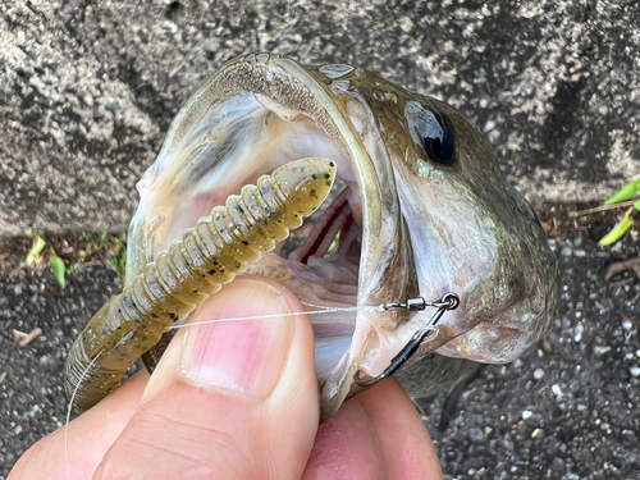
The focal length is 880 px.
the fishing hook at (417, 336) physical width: 0.010 metres.
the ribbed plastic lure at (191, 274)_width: 0.011 metres.
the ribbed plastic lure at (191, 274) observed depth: 0.158 metres.
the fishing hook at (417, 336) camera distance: 0.154 metres.
